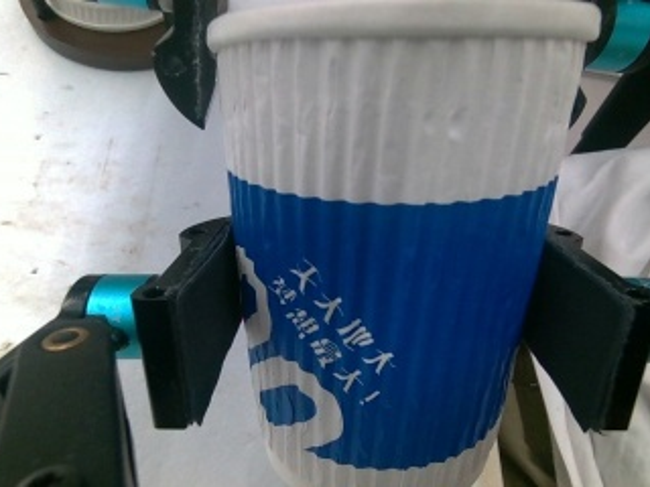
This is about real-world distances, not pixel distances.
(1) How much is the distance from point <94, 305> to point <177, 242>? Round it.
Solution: About 13 centimeters, straight-line.
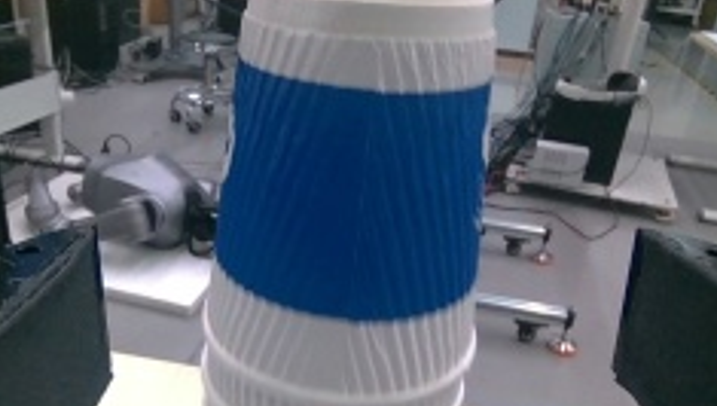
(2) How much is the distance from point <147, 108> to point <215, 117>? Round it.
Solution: About 39 centimeters, straight-line.
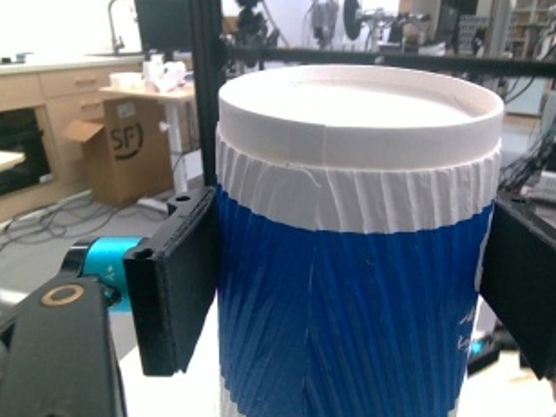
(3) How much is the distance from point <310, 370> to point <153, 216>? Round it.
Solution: About 246 centimeters, straight-line.
